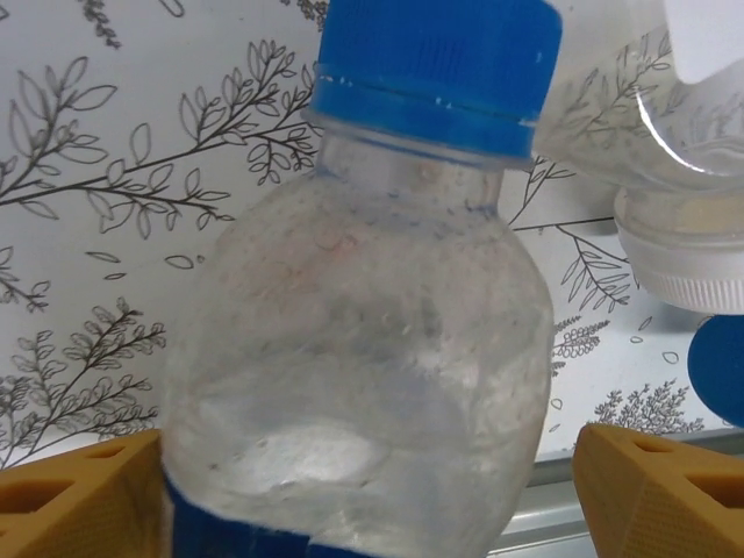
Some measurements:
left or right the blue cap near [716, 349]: right
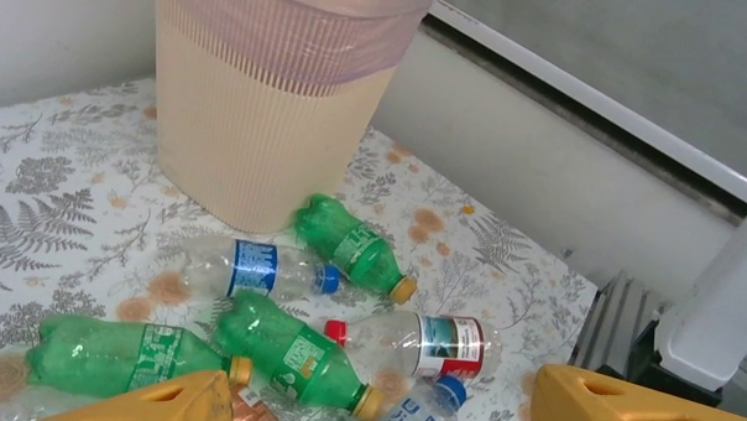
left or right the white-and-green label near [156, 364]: left
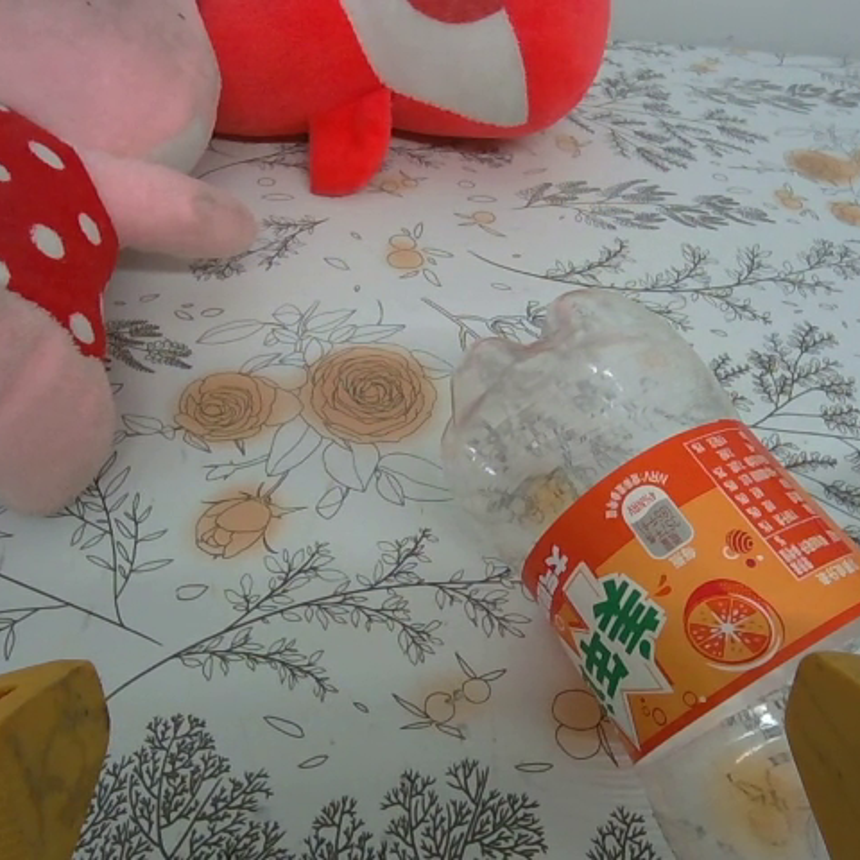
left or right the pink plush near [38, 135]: left
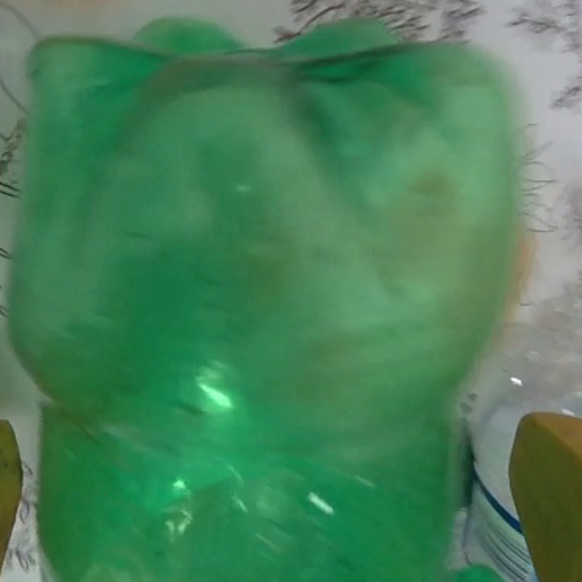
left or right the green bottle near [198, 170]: left
